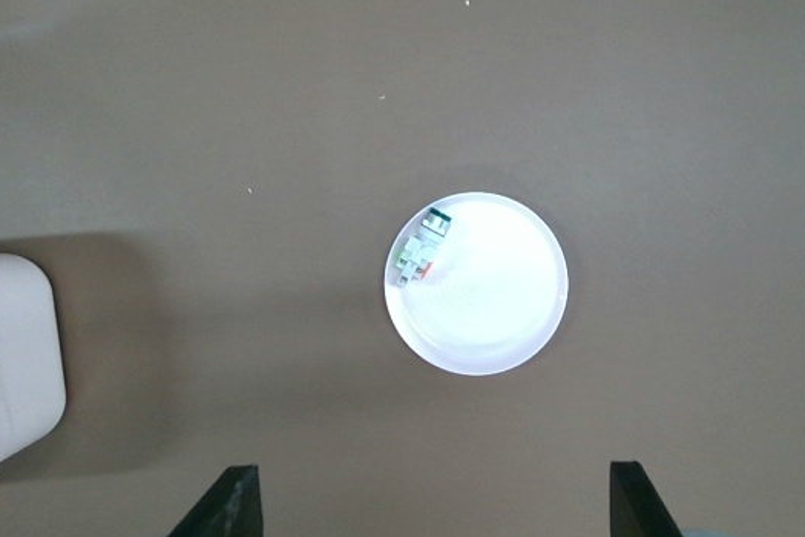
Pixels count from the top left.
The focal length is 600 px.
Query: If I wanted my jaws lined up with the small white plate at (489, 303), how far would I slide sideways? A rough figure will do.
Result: Right: 31 mm
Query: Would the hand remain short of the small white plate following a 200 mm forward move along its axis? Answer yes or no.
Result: Yes
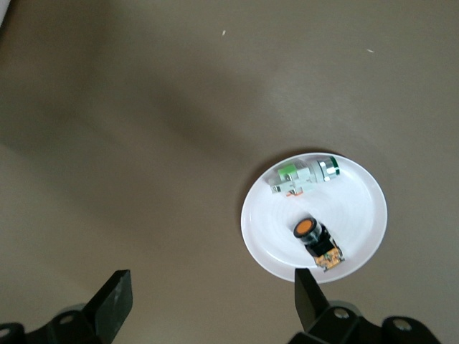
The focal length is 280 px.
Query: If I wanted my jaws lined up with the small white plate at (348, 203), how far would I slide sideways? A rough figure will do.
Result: Right: 165 mm
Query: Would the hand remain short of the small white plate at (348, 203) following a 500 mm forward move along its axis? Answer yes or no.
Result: No
